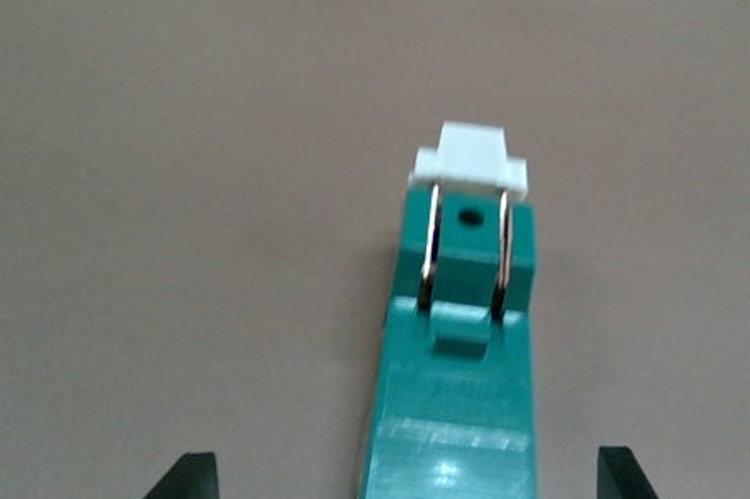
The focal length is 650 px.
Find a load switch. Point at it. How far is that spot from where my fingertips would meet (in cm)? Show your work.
Where the fingertips would meet: at (411, 463), depth: about 16.4 cm
Load switch: at (457, 388), depth: about 16.7 cm
Ahead = object depth - fingertip depth = 16.7 - 16.4 = 0.3 cm
Right of the fingertips: about 1.2 cm
Down from the fingertips: about -1.9 cm
Distance = sqrt(ahead^2 + right^2 + down^2) = sqrt(0.3^2 + 1.2^2 + (-1.9)^2) = 2.3 cm
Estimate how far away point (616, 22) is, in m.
0.415
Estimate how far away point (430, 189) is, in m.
0.202
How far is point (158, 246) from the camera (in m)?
0.227
